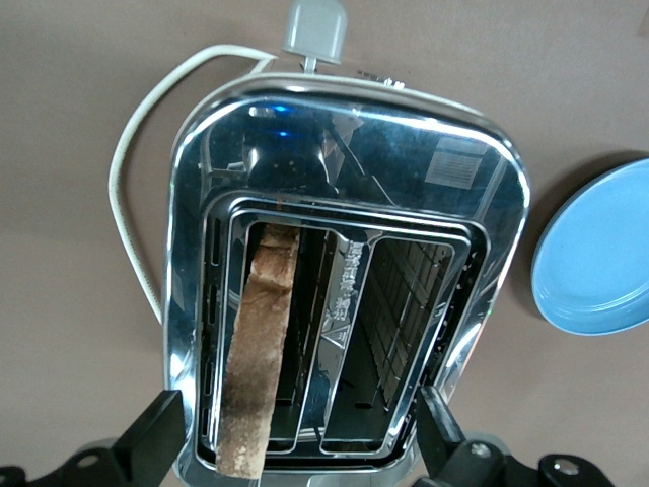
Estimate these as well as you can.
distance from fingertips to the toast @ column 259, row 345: 4.1 centimetres
